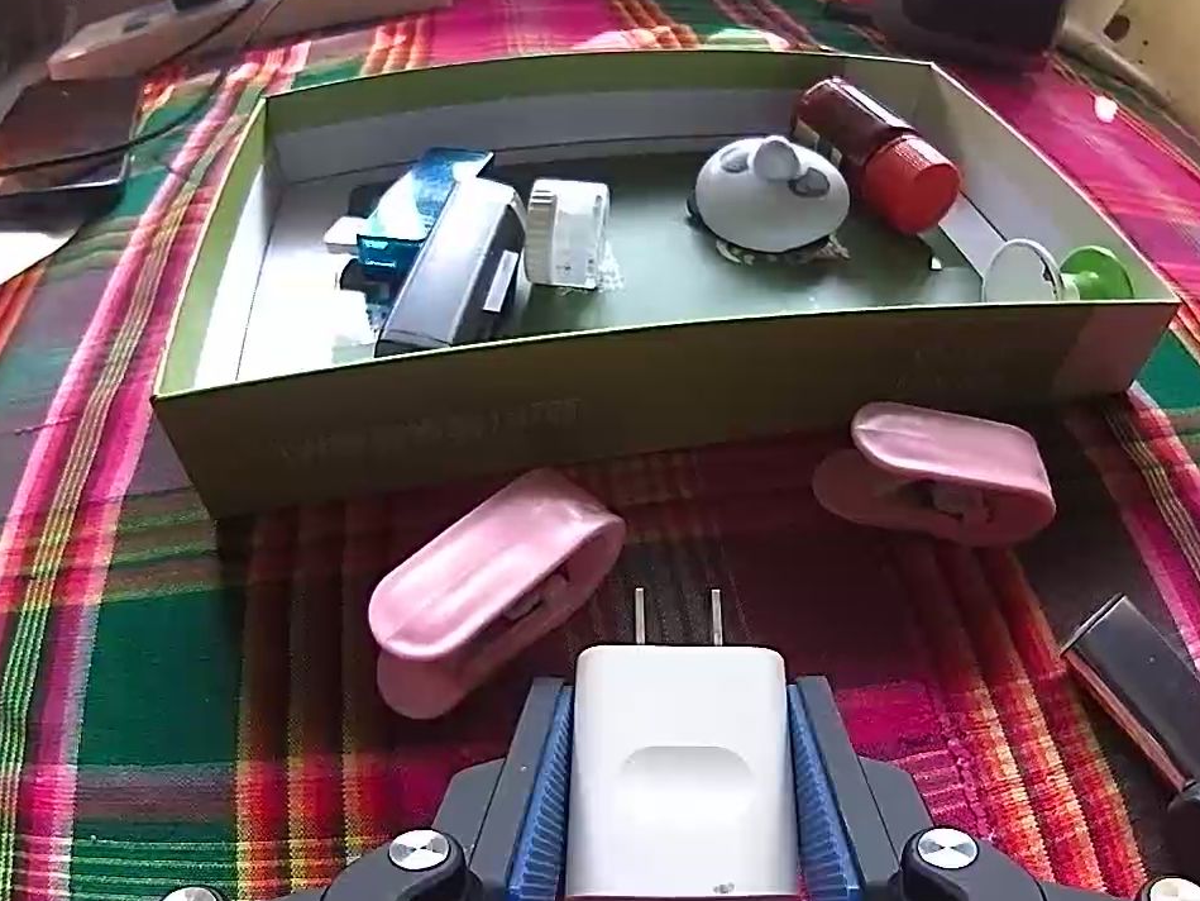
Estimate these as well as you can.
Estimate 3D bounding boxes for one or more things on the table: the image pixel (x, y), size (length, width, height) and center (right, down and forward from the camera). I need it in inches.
1. pink plastic clip: [519, 565], [1.8, 0.7, 0.9], [-0.7, 1.0, 5.0] in
2. pink plastic clip: [969, 481], [1.9, 0.7, 0.9], [2.7, 0.3, 5.8] in

